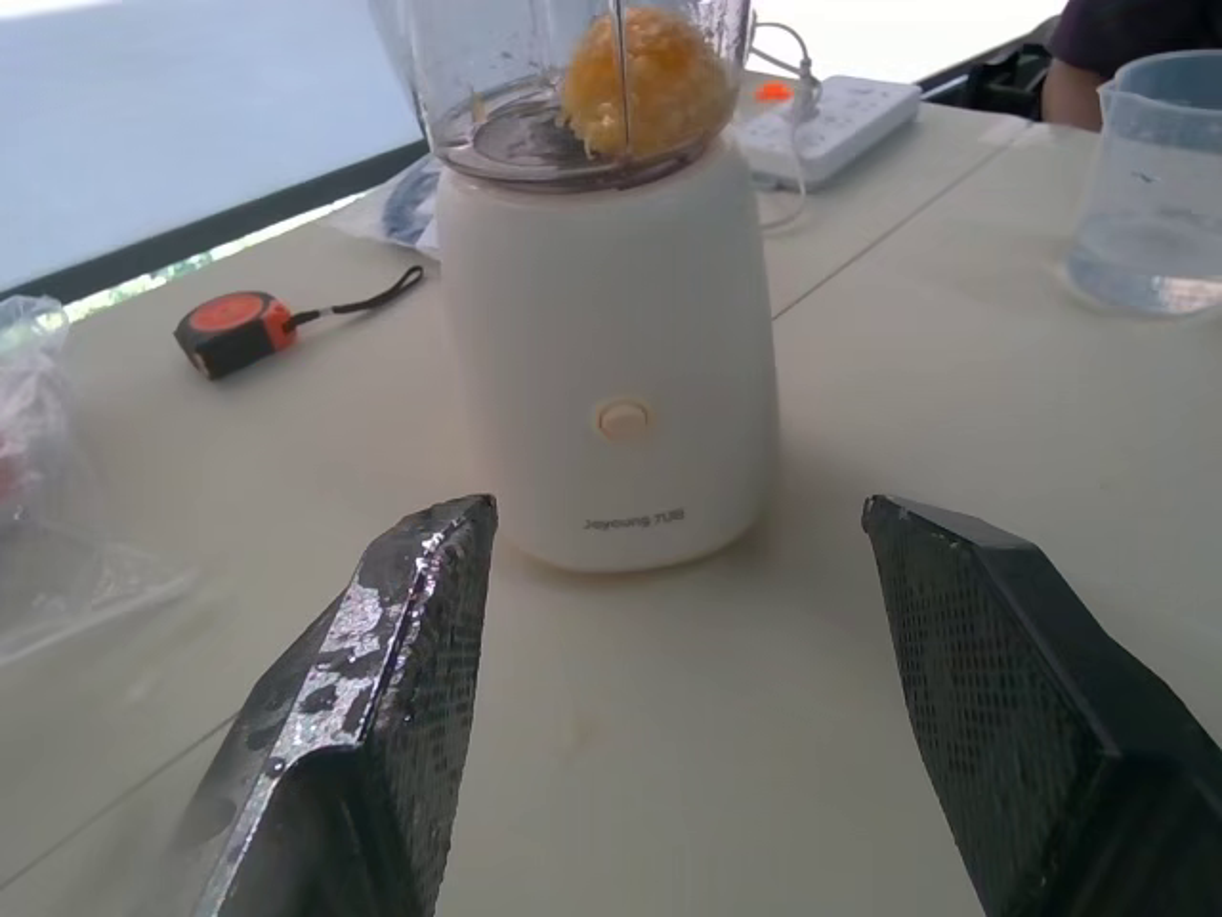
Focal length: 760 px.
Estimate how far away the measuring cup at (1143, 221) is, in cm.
38.9
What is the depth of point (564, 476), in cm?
28.5
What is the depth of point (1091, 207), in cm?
41.0
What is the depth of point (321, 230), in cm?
59.8
